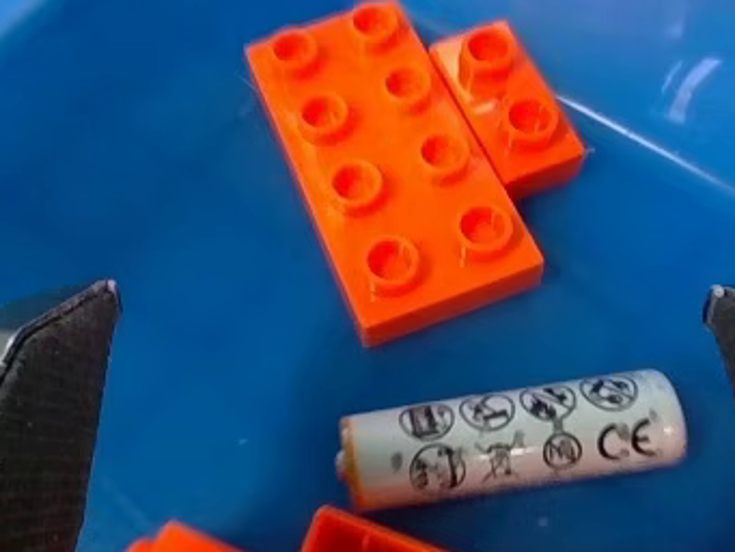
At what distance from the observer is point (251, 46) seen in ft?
0.545

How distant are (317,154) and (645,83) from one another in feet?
0.190

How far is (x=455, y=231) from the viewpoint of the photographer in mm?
143

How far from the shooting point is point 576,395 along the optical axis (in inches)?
5.32

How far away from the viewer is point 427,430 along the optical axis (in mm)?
132

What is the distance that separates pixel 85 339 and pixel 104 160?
87 millimetres

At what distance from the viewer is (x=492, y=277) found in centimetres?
14.2

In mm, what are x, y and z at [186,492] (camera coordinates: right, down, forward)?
(-29, 35, 136)

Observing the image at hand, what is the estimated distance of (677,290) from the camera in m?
0.151

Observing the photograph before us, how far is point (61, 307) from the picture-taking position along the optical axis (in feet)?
0.275

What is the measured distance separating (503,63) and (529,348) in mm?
52

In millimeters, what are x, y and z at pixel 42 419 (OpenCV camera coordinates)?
(-30, 13, 76)

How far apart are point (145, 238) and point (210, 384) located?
34mm

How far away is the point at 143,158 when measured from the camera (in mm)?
168

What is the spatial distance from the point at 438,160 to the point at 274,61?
37mm

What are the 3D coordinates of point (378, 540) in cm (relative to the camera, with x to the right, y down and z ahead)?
(0.1, 3.7, 12.0)

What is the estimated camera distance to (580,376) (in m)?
0.144

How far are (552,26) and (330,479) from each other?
0.290 ft
